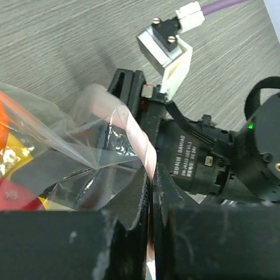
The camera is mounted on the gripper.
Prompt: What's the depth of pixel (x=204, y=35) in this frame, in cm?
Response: 38.7 cm

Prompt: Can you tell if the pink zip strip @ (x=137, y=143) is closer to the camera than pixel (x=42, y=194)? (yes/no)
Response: yes

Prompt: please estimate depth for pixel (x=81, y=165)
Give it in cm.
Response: 19.5 cm

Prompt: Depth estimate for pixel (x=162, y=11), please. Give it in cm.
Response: 35.1 cm

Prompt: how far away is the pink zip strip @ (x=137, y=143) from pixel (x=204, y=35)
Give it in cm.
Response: 30.1 cm

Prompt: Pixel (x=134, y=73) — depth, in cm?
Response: 18.0 cm

